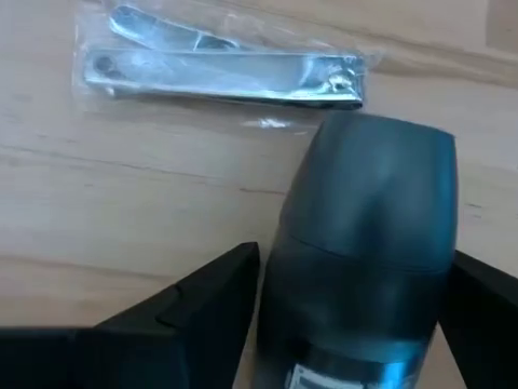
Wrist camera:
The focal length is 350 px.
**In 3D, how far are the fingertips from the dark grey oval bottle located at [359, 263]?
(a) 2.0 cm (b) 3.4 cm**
(b) 3.4 cm

